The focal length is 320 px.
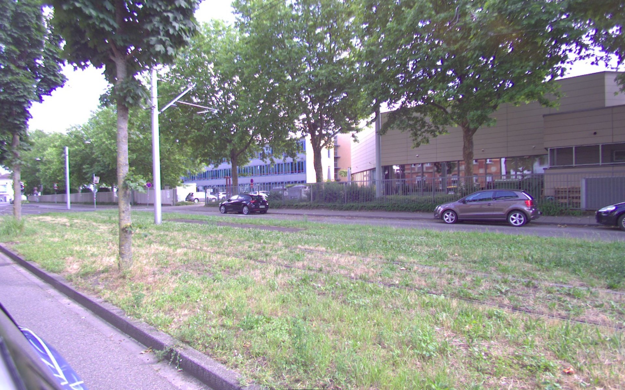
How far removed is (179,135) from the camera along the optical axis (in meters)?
34.3

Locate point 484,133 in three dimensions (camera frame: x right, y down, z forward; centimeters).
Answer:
(1292, -430, 2371)

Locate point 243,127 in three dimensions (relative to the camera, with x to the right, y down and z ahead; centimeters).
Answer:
(-530, -534, 2671)

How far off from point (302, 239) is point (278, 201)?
1964cm

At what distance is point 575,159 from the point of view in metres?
17.2

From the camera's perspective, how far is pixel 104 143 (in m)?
37.6

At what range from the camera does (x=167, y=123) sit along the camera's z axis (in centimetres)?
3066

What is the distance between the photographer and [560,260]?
561 cm

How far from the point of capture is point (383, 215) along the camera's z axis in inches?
744

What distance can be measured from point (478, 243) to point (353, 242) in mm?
3027

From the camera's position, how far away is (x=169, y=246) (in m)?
8.42

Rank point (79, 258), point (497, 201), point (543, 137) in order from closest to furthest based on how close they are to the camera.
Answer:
point (79, 258)
point (497, 201)
point (543, 137)

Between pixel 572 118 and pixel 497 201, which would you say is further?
pixel 572 118

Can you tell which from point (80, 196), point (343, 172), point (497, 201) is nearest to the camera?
point (497, 201)

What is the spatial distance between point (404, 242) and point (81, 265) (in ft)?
22.8

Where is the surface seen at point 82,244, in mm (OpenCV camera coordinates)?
(-6634, 1441, 9570)

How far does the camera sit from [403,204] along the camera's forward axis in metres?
19.9

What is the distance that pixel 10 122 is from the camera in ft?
36.8

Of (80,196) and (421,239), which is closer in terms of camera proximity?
(421,239)

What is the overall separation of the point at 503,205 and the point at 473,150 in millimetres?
6792

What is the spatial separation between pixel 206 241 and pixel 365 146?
90.2ft

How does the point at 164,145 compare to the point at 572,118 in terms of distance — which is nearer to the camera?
the point at 572,118

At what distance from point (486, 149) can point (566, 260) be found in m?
20.6
